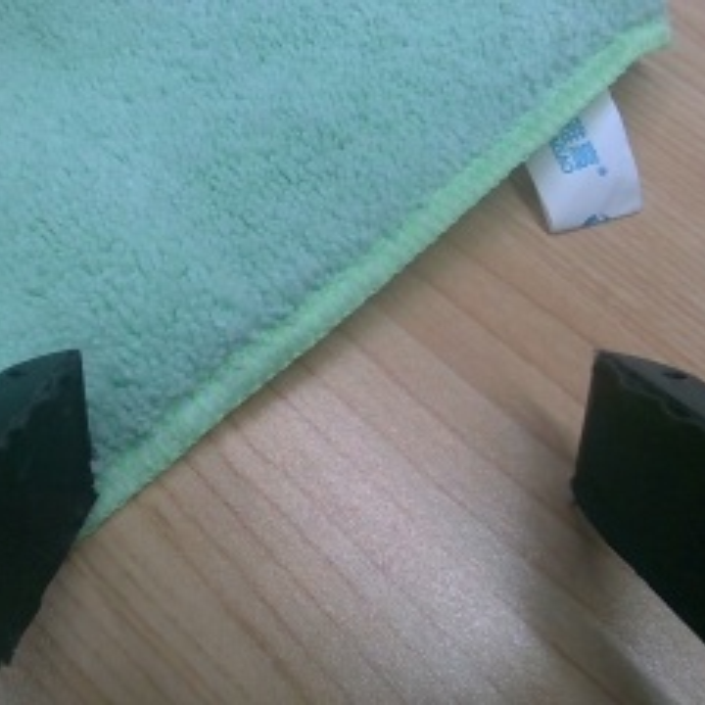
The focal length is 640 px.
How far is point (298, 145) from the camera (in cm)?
11.7
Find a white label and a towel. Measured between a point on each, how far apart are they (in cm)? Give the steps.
White label: pixel (583, 177), depth ≈ 12.5 cm
Towel: pixel (22, 189), depth ≈ 10.8 cm
Offset across the image ≈ 10.4 cm
Depth offset = 12.5 - 10.8 = 1.7 cm
Distance = √(offset across the image² + depth offset²) = √(10.4² + 1.7²) = 10.5 cm
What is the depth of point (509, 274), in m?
0.121
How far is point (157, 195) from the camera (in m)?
0.106
